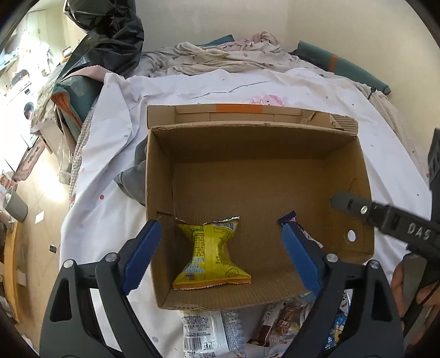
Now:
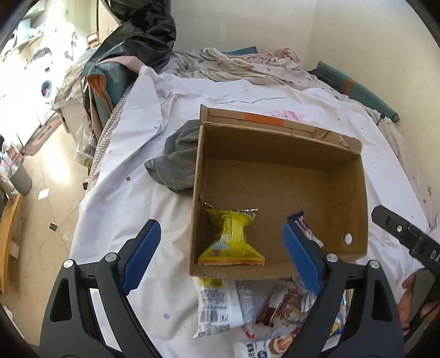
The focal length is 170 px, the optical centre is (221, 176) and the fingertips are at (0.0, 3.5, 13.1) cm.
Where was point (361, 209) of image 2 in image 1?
[364, 200]
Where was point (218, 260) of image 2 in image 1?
[195, 283]
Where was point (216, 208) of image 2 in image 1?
[188, 222]
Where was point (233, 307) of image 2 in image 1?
[217, 334]
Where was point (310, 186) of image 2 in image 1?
[301, 180]
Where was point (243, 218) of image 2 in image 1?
[219, 232]
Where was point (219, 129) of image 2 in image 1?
[171, 132]
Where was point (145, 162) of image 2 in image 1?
[115, 177]
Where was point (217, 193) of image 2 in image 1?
[190, 204]
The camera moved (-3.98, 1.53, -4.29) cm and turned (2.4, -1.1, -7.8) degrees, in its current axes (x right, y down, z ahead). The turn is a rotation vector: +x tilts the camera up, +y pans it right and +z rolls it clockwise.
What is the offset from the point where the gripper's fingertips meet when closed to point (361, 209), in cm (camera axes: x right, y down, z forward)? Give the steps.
In image 1: (364, 200)
Lens distortion: too large to triangulate
Depth ≈ 21.3 cm
Right of the camera ≈ 24.1 cm
Down from the camera ≈ 5.6 cm
Offset = (right, down, depth) - fingertips = (24.1, 5.6, 21.3) - (0.0, 3.5, 13.1) = (24.1, 2.1, 8.2) cm
Between the fingers? no
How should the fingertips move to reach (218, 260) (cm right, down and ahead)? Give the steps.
In image 1: (195, 283)
Lens distortion: too large to triangulate
Depth ≈ 20.3 cm
Right of the camera ≈ -0.3 cm
Down from the camera ≈ 11.0 cm
Offset = (right, down, depth) - fingertips = (-0.3, 11.0, 20.3) - (0.0, 3.5, 13.1) = (-0.3, 7.5, 7.2) cm
Between the fingers? no
